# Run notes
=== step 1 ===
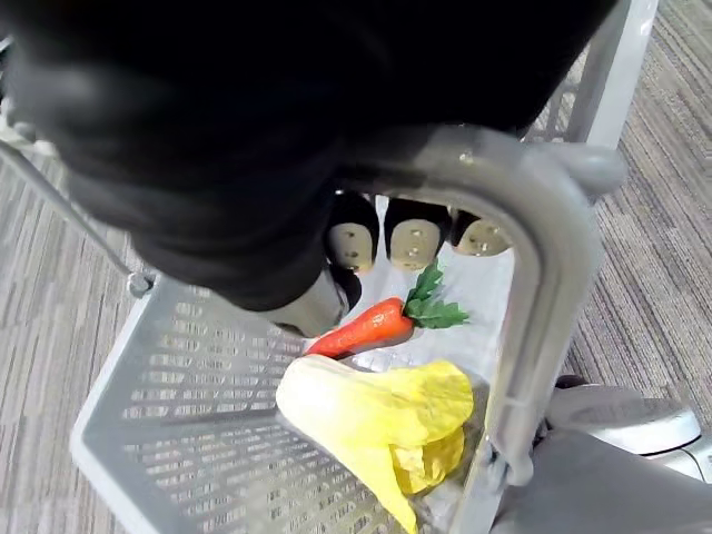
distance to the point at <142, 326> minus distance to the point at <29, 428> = -57.3 cm
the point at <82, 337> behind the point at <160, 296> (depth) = 58.2 cm
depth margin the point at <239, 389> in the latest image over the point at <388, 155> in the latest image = 28.3 cm
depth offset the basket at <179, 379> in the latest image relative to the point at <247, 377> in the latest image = -6.0 cm
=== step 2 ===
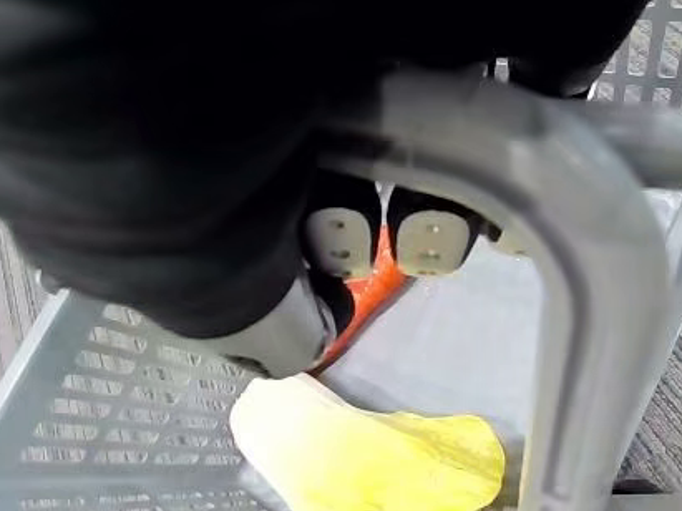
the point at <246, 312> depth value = 8.2 cm
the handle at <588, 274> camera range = 6.6 cm
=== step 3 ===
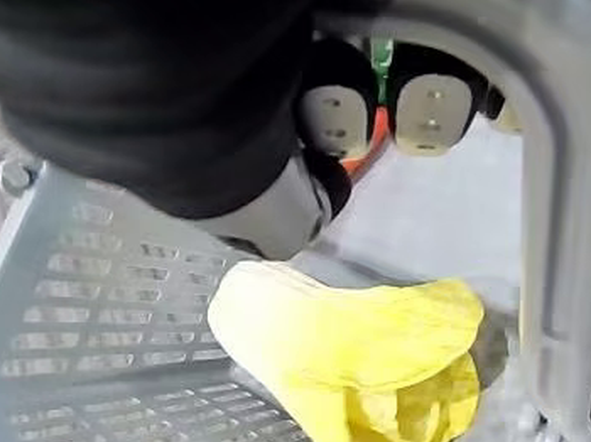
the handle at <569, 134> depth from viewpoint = 6.6 cm
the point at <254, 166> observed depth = 8.0 cm
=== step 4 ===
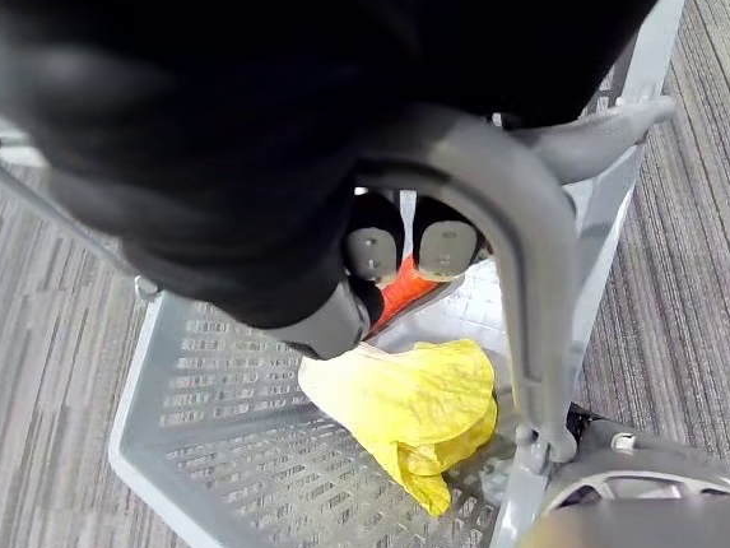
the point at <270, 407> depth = 36.2 cm
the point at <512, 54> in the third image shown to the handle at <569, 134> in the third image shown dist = 1.4 cm
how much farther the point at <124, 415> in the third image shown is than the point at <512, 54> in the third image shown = 27.1 cm
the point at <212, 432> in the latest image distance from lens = 31.4 cm
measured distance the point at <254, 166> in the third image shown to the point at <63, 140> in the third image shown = 2.7 cm
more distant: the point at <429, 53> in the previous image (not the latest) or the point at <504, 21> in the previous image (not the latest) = The point at <429, 53> in the previous image (not the latest)
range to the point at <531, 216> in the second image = 6.4 cm
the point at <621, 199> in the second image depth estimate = 6.1 cm
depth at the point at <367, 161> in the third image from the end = 6.9 cm
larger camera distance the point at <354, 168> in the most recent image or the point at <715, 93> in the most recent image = The point at <715, 93> in the most recent image
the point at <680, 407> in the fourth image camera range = 45.9 cm
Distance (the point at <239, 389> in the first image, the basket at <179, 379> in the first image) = 6.8 cm
